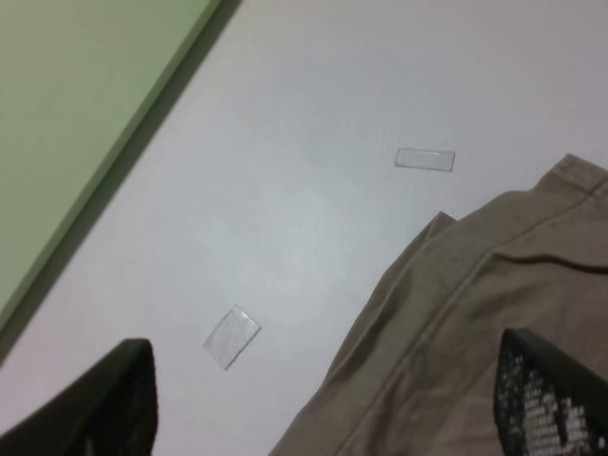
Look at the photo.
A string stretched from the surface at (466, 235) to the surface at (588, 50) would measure 11.7 centimetres.
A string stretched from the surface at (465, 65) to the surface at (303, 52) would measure 9.3 centimetres.
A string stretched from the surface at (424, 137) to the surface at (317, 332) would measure 11.3 centimetres.
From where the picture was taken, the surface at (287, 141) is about 32.0 centimetres away.
